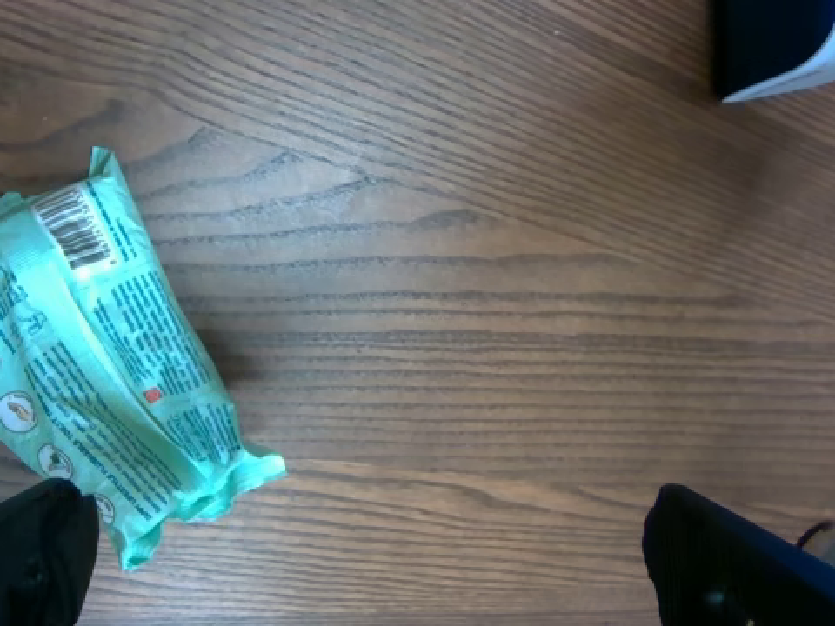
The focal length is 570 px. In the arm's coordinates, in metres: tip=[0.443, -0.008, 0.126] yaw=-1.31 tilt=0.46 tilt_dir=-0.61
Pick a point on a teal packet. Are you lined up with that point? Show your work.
Teal packet: at (32, 306)
Where the gripper would land: (230, 347)
Offset right in the picture: about -0.061 m
Offset up in the picture: about 0.023 m
Picture right, in the arm's axes = (cos(yaw), sin(yaw)) = (cos(-1.31), sin(-1.31)) = (0.258, -0.966)
Picture up, in the arm's axes = (-sin(yaw), cos(yaw)) = (0.966, 0.258)
Move = offset right * picture right + offset up * picture up = -0.061 * (0.258, -0.966) + 0.023 * (0.966, 0.258) = (0.006, 0.065) m
Target = tip + move = (0.443, -0.008) + (0.006, 0.065) = (0.449, 0.057) m
Distance to move = sqrt(0.006^2 + 0.065^2) = 0.065 m
Lined up (within 0.02 m)? 0.065 >= 0.02, so no
